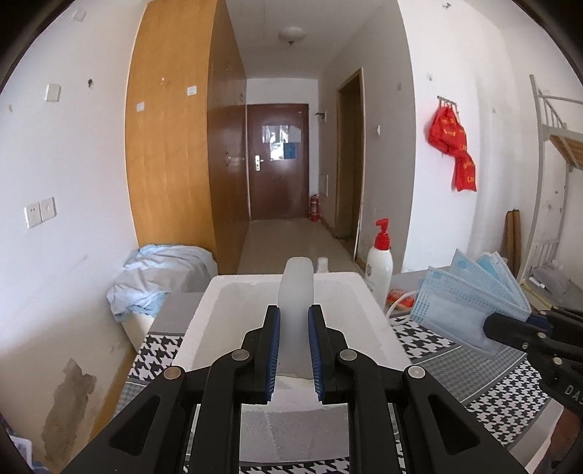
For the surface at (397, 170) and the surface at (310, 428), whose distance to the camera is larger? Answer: The surface at (397, 170)
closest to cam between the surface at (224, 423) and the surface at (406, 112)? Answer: The surface at (224, 423)
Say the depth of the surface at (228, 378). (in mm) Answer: 66 mm
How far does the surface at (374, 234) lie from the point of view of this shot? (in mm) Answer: 1913 mm
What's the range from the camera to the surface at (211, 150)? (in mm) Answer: 1230 mm
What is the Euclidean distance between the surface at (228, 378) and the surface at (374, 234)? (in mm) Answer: 2004 mm
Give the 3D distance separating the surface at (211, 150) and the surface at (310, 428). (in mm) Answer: 1446 mm
